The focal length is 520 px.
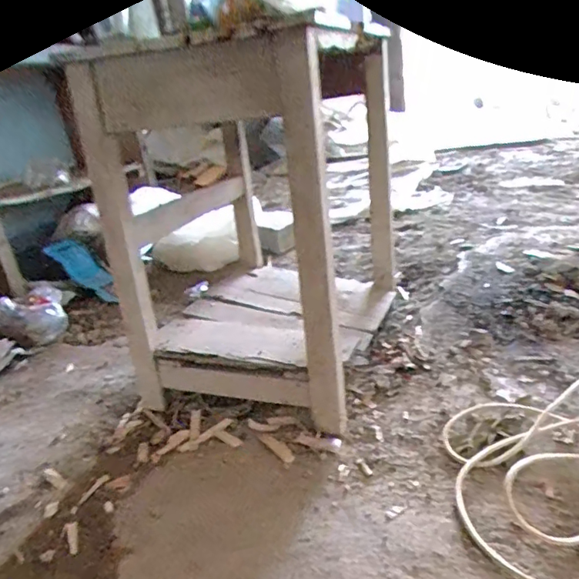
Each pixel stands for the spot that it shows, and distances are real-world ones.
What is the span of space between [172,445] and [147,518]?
0.18 meters

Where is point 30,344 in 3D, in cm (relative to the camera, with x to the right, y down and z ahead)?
(-73.5, 15.6, 148.5)

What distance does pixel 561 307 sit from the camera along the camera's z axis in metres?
1.27

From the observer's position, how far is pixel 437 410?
1013 millimetres

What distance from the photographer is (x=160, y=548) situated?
81.1 centimetres

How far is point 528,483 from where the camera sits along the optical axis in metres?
0.81

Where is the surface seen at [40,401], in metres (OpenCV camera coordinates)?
(-0.605, 0.272, 1.271)

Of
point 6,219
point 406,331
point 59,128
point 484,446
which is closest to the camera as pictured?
point 484,446

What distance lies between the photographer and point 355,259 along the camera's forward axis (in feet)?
6.26

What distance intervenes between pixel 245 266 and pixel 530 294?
0.77 meters

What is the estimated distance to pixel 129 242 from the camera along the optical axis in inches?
39.02

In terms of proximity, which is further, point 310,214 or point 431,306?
point 431,306

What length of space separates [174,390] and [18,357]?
1.900 feet

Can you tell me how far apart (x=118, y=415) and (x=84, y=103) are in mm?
650

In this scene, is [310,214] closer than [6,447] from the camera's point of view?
Yes

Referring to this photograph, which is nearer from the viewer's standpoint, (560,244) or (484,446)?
(484,446)

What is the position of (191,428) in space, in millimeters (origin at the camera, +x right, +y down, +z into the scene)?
(-198, 281, 1057)

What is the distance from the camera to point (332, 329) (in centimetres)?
90.4

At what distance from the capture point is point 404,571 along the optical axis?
708 millimetres

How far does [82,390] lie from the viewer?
4.163 ft

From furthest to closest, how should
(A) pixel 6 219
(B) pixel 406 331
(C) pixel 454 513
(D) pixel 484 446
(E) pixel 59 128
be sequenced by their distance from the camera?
(E) pixel 59 128
(A) pixel 6 219
(B) pixel 406 331
(D) pixel 484 446
(C) pixel 454 513

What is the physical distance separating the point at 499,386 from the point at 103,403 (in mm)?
860

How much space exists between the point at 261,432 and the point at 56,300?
854 millimetres
